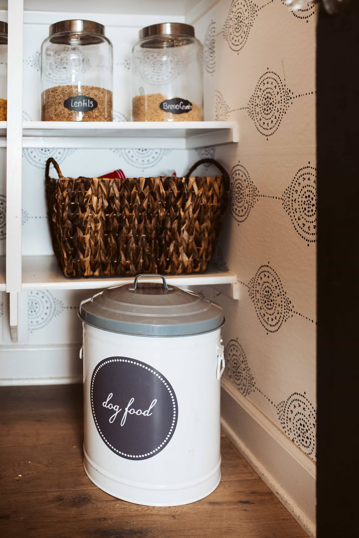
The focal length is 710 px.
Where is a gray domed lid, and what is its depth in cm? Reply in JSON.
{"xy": [151, 311], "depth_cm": 143.4}
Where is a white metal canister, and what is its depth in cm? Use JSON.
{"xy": [152, 393], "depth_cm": 142.0}
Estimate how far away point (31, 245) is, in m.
1.97
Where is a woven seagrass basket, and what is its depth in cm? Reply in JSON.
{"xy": [135, 222], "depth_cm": 163.3}
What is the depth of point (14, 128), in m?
1.55
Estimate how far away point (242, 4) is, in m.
1.62
